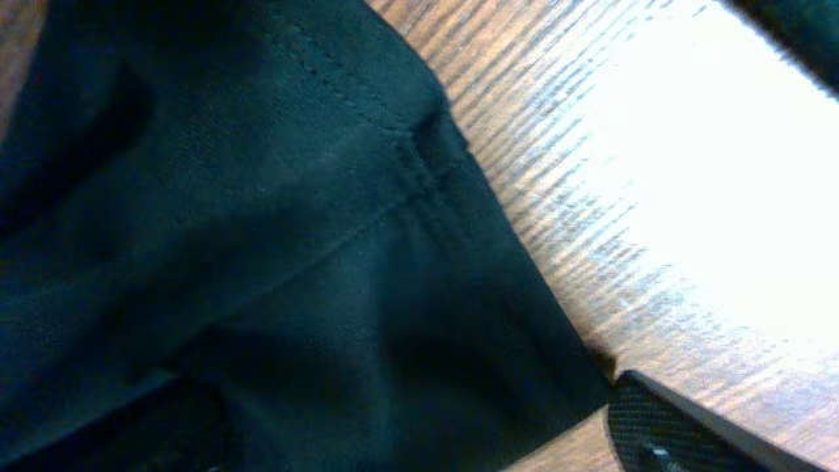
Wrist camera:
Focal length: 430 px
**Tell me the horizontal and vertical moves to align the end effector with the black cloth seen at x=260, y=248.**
left 30mm, up 35mm

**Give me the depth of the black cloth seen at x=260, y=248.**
approx. 82mm

